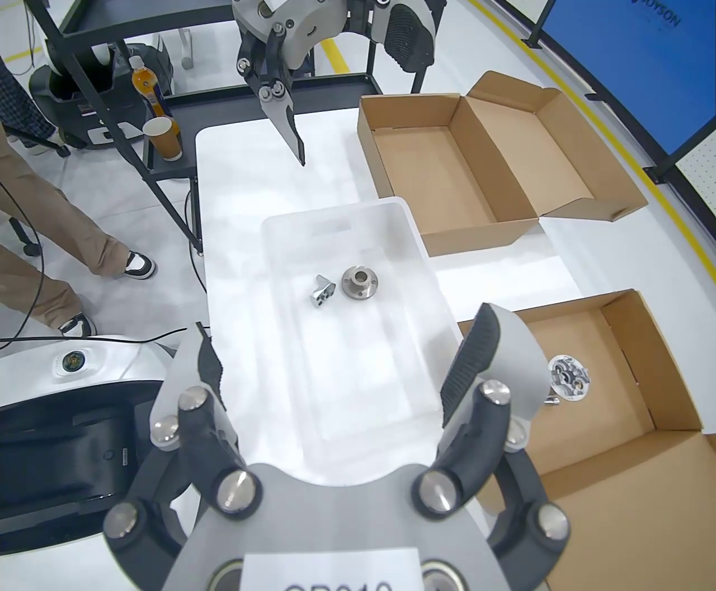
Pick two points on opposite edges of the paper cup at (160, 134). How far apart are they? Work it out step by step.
True size ≈ 11.5 cm
Edges: (154, 118), (170, 161)
Size in pixels = √((170 - 154)² + (161 - 118)²) = 46 px
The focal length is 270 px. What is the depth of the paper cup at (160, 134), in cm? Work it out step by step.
Distance from the camera = focal length × true size / size in pixels = 270 × 11.5 / 46 = 67.5 cm
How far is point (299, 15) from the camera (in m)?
0.169
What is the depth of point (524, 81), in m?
0.502
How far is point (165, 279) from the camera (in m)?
0.976
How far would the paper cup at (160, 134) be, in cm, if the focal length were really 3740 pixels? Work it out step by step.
Distance from the camera = focal length × true size / size in pixels = 3740 × 11.5 / 46 = 935.0 cm
